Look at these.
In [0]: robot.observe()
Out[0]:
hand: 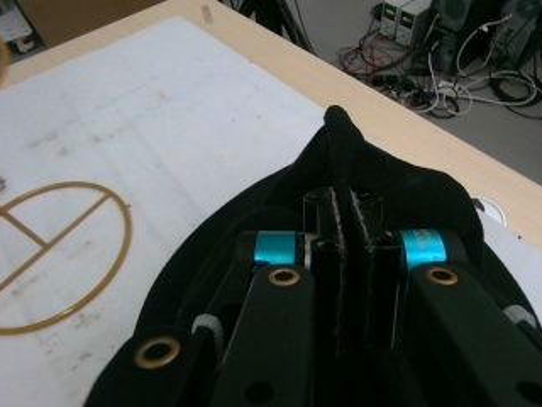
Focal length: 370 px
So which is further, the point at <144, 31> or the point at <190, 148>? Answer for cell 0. The point at <144, 31>
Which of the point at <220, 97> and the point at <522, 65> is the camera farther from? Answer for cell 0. The point at <522, 65>
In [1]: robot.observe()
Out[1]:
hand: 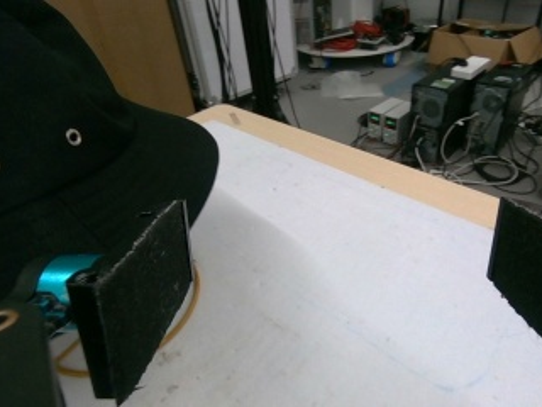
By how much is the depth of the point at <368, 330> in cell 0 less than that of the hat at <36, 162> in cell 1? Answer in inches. 5.0 inches
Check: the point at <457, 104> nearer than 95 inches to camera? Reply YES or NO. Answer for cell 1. YES
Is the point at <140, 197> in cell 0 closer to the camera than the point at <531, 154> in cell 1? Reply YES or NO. YES
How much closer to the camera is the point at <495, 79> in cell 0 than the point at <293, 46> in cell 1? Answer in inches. 45.0 inches
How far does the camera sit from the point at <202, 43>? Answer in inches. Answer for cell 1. 81.7 inches
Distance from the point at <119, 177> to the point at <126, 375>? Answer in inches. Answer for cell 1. 7.4 inches
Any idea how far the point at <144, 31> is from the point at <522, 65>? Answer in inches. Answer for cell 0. 61.2 inches
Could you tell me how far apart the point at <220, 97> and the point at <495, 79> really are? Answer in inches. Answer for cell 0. 56.0 inches
